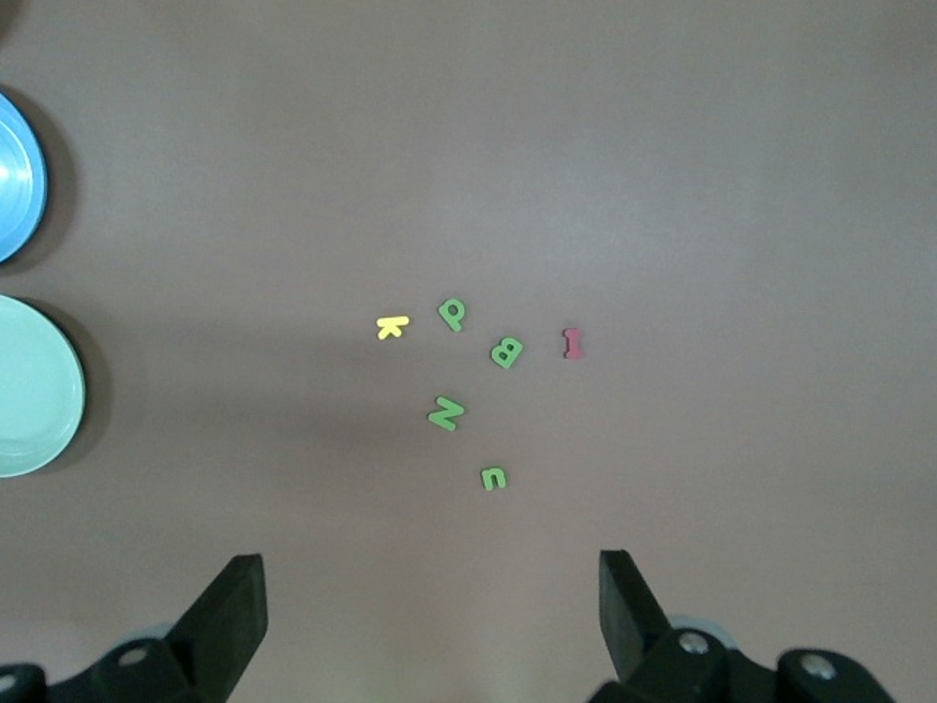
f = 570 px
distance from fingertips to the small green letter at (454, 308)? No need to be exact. The Euclidean distance from the gripper fingertips to the small green letter at (454, 308) is 0.45 m.
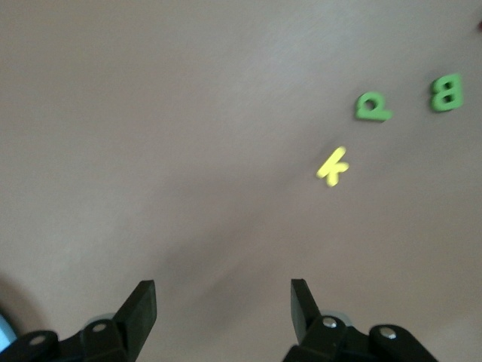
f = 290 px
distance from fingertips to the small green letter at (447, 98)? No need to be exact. The Euclidean distance from the gripper fingertips to the small green letter at (447, 98) is 0.27 m.
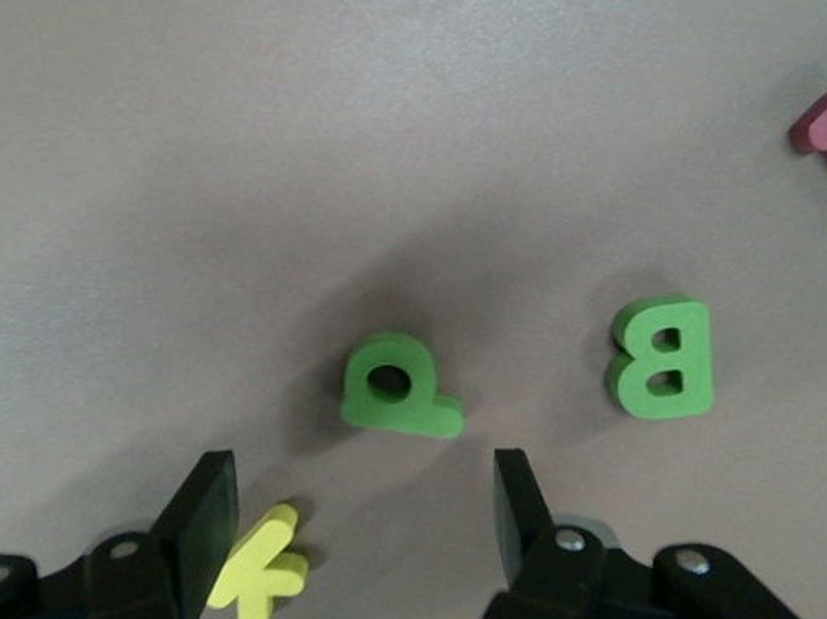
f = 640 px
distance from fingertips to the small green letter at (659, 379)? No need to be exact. The Euclidean distance from the gripper fingertips to the small green letter at (659, 379) is 0.08 m.
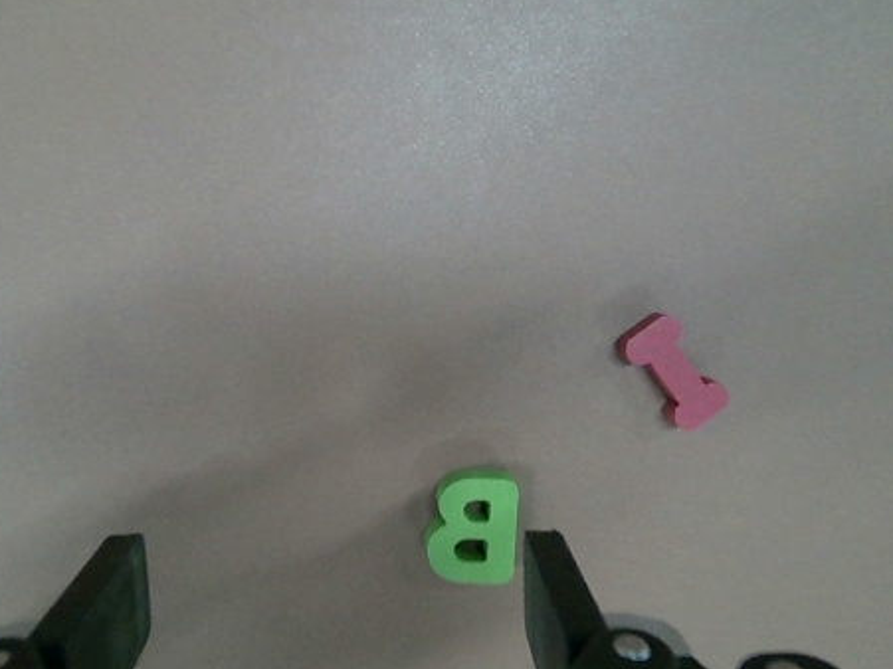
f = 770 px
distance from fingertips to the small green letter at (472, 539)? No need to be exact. The Euclidean distance from the gripper fingertips to the small green letter at (472, 539) is 0.06 m.
